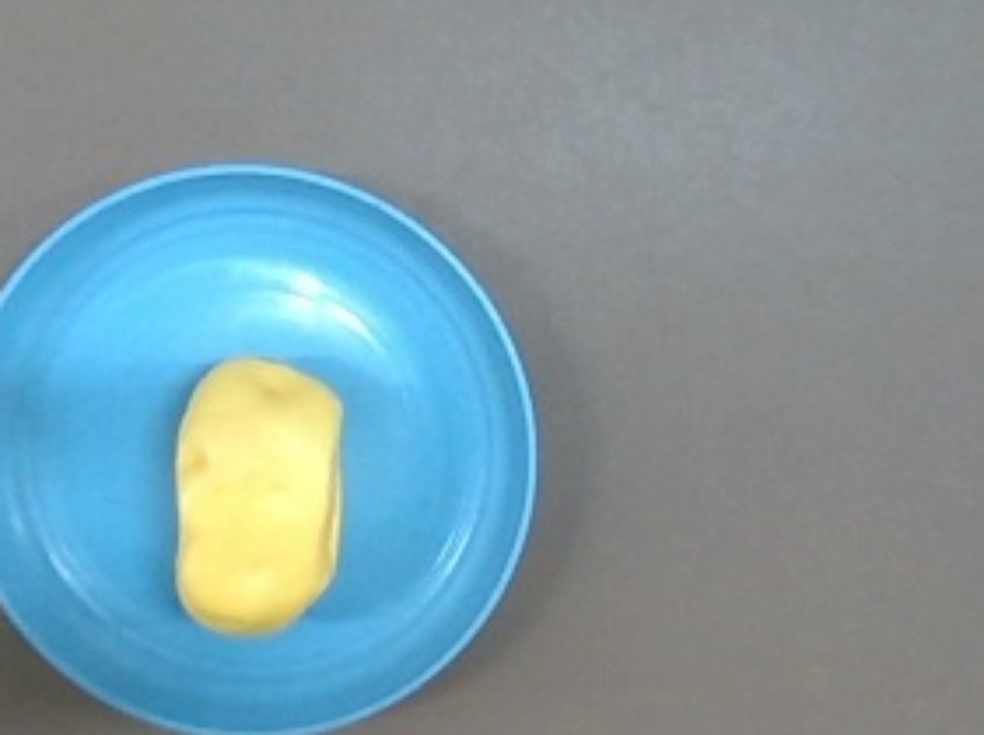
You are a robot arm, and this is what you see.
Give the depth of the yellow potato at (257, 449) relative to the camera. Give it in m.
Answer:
Roughly 0.432 m
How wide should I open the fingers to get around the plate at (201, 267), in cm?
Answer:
Roughly 19.4 cm
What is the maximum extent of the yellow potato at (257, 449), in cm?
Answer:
Roughly 8.9 cm
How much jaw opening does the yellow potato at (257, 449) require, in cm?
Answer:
Roughly 5.0 cm
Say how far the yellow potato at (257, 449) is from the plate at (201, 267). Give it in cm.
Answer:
Roughly 7.3 cm
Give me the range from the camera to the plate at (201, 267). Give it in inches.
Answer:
Roughly 18.2 in
